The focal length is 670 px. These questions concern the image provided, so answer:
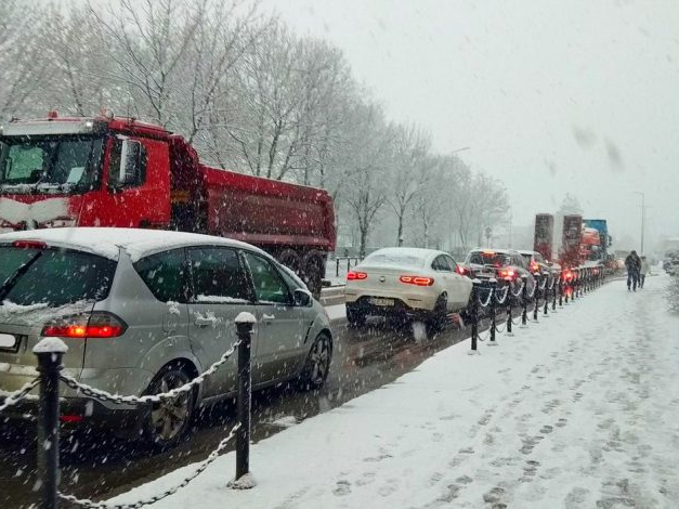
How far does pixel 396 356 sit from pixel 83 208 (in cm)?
492

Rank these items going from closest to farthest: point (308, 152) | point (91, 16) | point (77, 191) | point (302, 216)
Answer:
point (77, 191)
point (302, 216)
point (91, 16)
point (308, 152)

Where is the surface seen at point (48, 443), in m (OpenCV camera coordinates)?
(-1.27, 0.82, 2.92)

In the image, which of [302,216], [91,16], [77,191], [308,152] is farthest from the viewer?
[308,152]

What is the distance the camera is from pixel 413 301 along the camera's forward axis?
39.7 feet

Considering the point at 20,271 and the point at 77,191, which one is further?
the point at 77,191

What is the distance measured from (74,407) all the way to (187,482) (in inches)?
38.1

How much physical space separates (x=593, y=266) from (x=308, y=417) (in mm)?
28005

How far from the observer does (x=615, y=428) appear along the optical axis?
19.0 feet

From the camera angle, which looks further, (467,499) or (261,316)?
(261,316)

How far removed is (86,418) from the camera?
4.37 meters

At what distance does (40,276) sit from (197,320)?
1166mm

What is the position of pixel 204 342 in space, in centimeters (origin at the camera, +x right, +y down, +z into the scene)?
(-106, 69, 524)

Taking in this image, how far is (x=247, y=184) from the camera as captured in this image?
39.3ft

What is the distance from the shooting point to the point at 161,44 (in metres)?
23.1

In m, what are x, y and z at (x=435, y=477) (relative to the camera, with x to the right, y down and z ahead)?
(0.64, 1.48, 4.45)

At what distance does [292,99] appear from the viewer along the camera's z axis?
31181 mm

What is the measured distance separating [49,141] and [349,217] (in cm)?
4480

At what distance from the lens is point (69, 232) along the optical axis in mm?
5090

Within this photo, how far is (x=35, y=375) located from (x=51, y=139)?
657 centimetres

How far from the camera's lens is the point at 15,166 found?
1005 centimetres

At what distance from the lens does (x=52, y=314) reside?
4406 millimetres
